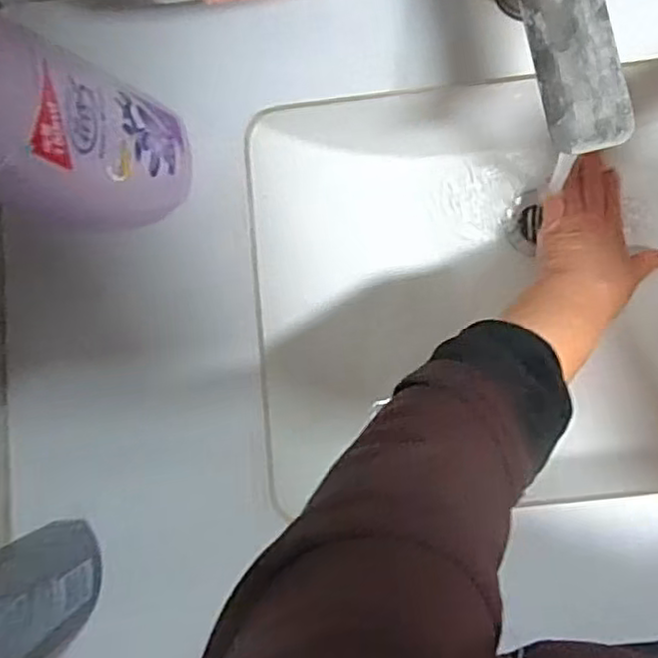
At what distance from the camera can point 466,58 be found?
457mm

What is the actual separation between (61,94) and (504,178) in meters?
0.37

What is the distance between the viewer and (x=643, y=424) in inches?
20.62

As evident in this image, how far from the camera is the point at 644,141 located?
530mm

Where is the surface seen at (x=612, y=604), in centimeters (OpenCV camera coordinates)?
(18.9, 17.6, 45.1)

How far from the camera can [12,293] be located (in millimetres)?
538

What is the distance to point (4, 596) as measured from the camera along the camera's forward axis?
446 millimetres

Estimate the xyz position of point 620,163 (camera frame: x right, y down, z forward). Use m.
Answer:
(0.261, -0.148, 0.550)

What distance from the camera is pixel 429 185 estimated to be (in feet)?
1.95

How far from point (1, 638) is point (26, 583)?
2.9 centimetres

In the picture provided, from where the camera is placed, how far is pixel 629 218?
0.56 metres

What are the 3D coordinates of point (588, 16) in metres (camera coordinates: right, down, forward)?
(0.139, -0.168, 0.320)

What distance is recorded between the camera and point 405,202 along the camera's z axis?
0.59m

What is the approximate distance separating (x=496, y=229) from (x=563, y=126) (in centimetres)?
26.7

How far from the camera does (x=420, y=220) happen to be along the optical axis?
59.9 cm
